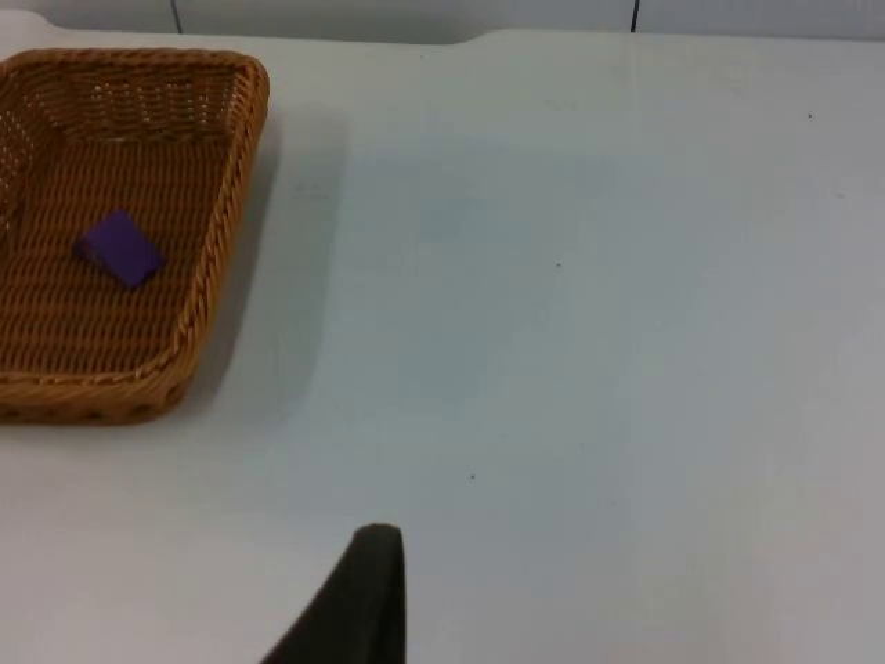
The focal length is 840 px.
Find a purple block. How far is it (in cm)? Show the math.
Position in the image: (119, 249)
Edges: (100, 270), (143, 231)
Apparent span = √((143 − 100)² + (270 − 231)²) = 58 px
Real span ≈ 3.5 cm
Distance from the camera = focal length × real span / apparent span = 840 × 3.5 / 58 = 50.7 cm
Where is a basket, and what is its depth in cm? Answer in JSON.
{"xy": [228, 234], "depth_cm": 49.9}
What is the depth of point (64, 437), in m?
0.462
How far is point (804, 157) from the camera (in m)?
0.611
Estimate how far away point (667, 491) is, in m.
0.436
